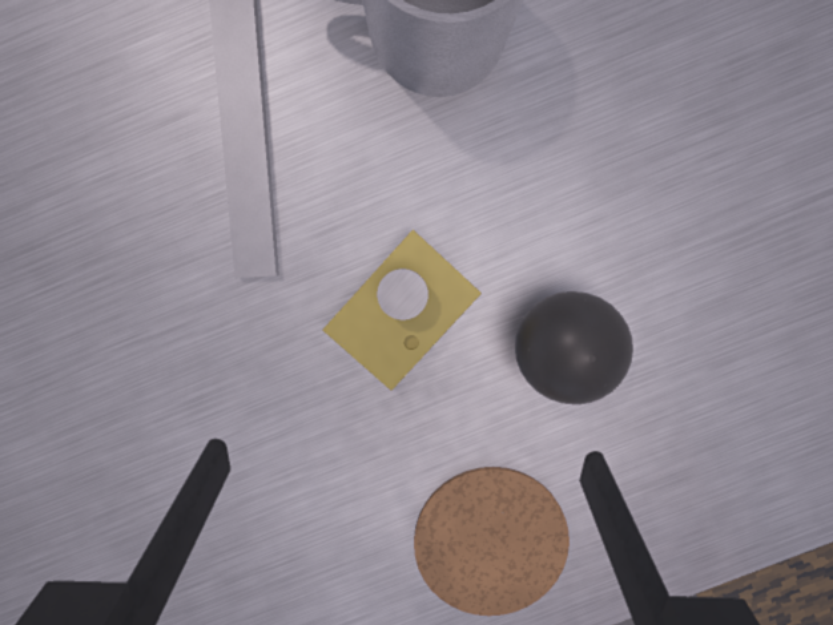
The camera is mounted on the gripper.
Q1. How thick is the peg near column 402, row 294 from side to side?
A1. 1.0 inches.

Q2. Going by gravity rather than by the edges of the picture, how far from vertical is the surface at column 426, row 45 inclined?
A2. 0 deg.

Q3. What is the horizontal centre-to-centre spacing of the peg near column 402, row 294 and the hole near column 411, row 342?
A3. 1.1 inches.

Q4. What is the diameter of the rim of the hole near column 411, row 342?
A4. 0.3 inches.

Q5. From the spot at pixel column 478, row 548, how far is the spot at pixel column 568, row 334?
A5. 5.7 inches.

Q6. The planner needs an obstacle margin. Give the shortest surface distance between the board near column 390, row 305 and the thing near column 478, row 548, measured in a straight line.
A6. 2.5 inches.

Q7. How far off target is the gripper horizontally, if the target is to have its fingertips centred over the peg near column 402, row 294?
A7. 1.8 inches.

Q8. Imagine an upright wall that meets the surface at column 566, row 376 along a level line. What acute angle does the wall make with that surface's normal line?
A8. 30 deg.

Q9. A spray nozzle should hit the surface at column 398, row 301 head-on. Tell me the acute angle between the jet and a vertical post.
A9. 0 deg.

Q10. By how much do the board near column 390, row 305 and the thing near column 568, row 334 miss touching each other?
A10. 1.0 inches.

